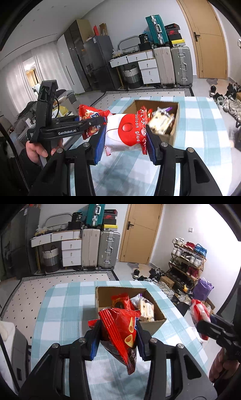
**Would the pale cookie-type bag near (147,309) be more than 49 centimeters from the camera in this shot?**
No

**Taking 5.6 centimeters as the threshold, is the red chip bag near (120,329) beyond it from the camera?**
Yes

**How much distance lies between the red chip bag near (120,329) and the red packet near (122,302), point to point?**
21.9 centimeters

